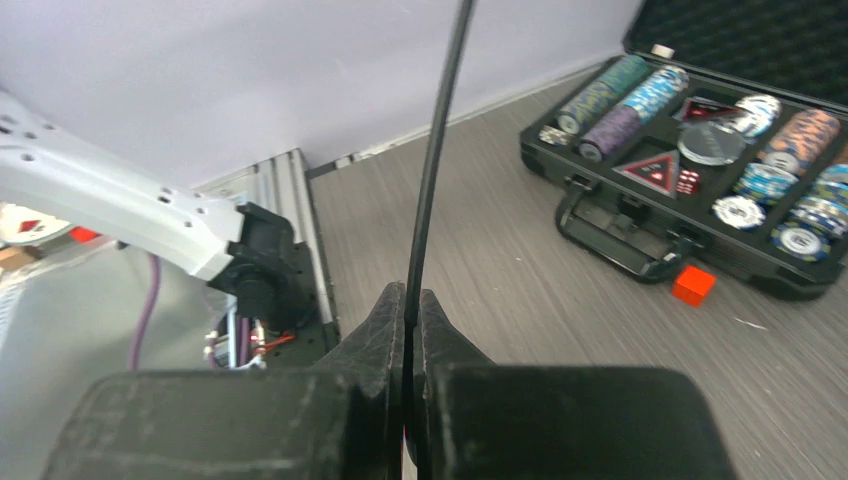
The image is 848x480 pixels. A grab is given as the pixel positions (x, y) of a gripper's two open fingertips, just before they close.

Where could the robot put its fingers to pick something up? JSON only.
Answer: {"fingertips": [[610, 101], [657, 118]]}

